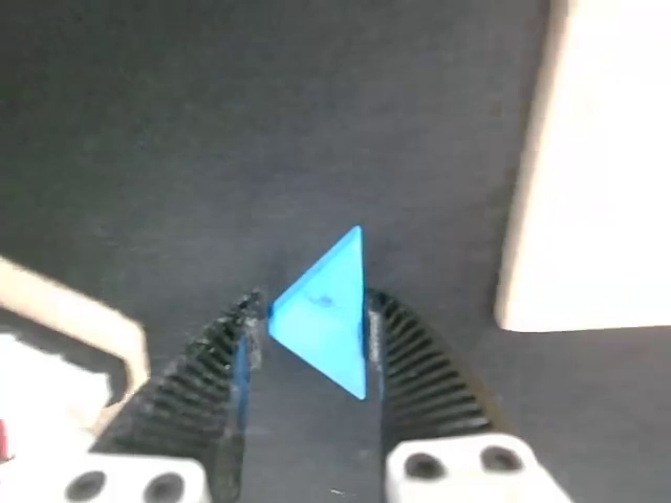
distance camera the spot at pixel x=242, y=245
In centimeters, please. 13.9 cm
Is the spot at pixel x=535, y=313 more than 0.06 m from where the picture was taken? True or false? True
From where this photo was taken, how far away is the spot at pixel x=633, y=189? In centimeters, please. 13.0 cm
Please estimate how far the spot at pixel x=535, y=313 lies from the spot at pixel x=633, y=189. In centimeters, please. 4.4 cm
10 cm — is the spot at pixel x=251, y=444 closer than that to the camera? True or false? False
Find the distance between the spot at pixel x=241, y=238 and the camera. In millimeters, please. 138 mm
